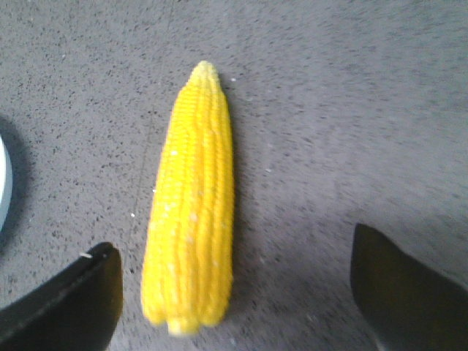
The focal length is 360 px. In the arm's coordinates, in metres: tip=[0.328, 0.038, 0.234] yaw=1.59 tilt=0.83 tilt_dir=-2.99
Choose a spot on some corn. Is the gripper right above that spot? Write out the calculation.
Corn: pixel (187, 270)
Where the gripper would land: (270, 304)
Gap right in the image ≈ -0.039 m
Gap up in the image ≈ 0.014 m
Image right, in the arm's axes = (cos(yaw), sin(yaw)) = (cos(1.59), sin(1.59)) = (-0.019, 1.000)
Image up, in the arm's axes = (-sin(yaw), cos(yaw)) = (-1.000, -0.019)
Move = gap right * image right + gap up * image up = -0.039 * (-0.019, 1.000) + 0.014 * (-1.000, -0.019) = (-0.013, -0.039) m
New position = tip + move = (0.328, 0.038) + (-0.013, -0.039) = (0.315, -0.001) m
Distance to move = sqrt((-0.013)^2 + (-0.039)^2) = 0.041 m
Lined up (within 0.02 m)? 0.041 >= 0.02, so no
